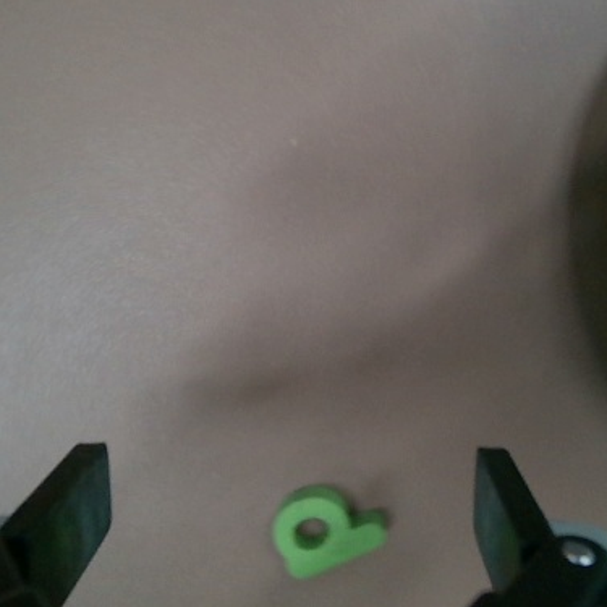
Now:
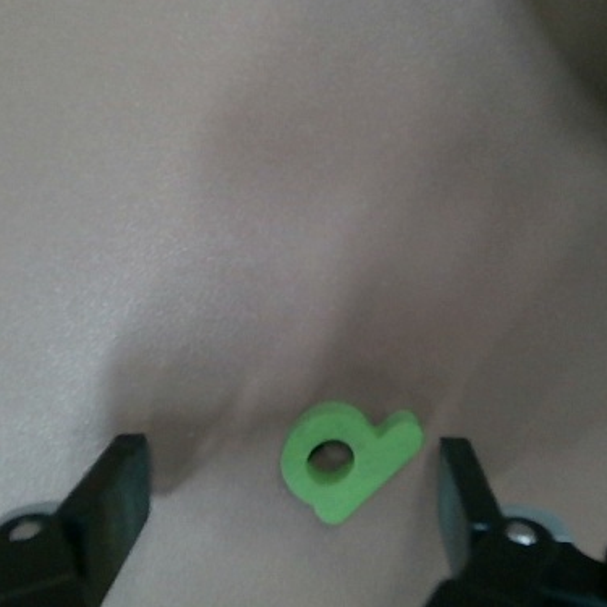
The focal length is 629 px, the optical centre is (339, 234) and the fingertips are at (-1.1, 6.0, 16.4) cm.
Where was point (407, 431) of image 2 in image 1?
[374, 530]
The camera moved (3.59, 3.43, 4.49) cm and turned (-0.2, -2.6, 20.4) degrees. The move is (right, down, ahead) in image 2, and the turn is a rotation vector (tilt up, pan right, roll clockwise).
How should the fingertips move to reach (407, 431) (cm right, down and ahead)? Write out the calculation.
Same point in image 1: (374, 530)
Lens distortion: small
Without the rotation = (374, 530) rotated by (0.2, 2.6, -20.4) degrees = (503, 494)
Parallax in x = 503 - 407 = 96 px
Pixels from centre = 503 - 339 = 164 px
Depth = (focal length * move right - pixels from centre * move ahead) / parallax = (629 * 3.59 - 164 * 4.49) / 96 = (2258.11 - 736.36) / 96 = 1521.75 / 96 = 15.9 cm
Right of the camera = (x - centre x) * depth / focal length = (407 - 339) * 15.9 / 629 = 1.7 cm
Down from the camera = (y - centre y) * depth / focal length = (431 - 234) * 15.9 / 629 = 5.0 cm
Offset = (right, down, depth) - fingertips = (1.7, 5.0, 15.9) - (-1.1, 6.0, 16.4) = (2.8, -1.0, -0.5) cm
Would the fingertips close on that exact spot? maybe
